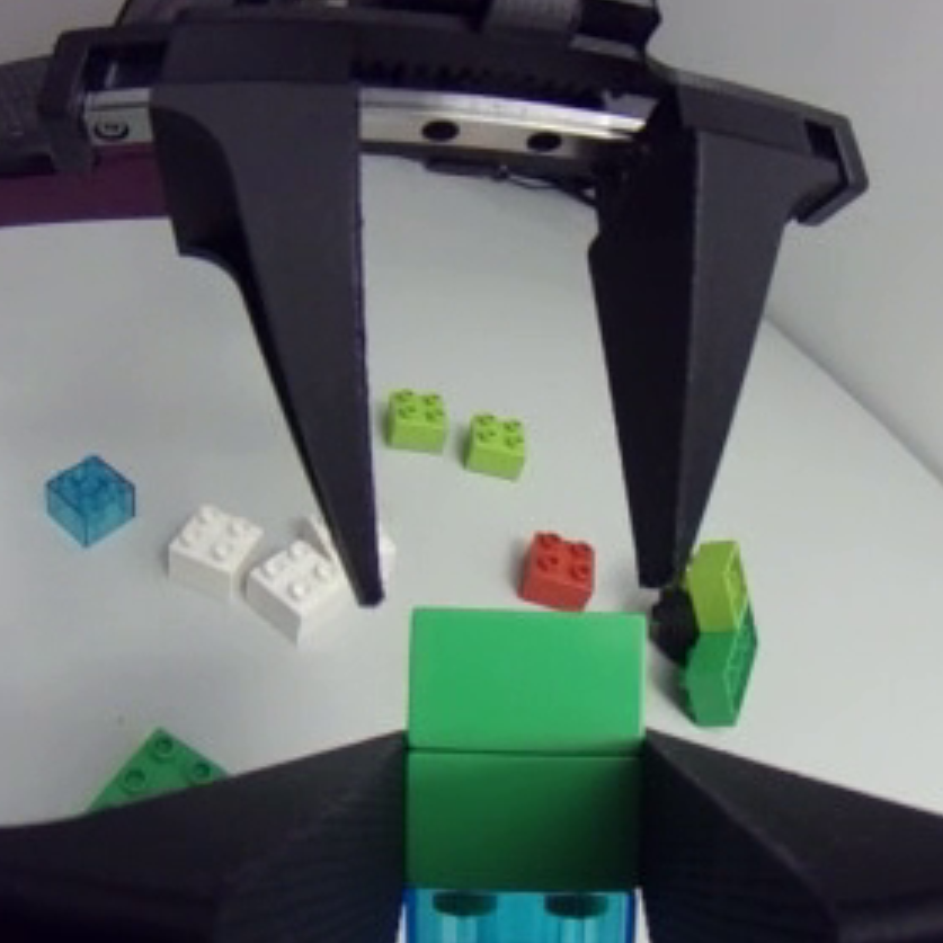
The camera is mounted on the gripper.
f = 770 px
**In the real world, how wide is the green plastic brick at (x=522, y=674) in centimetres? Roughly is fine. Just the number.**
2

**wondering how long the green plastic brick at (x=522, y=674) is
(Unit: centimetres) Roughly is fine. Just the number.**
3

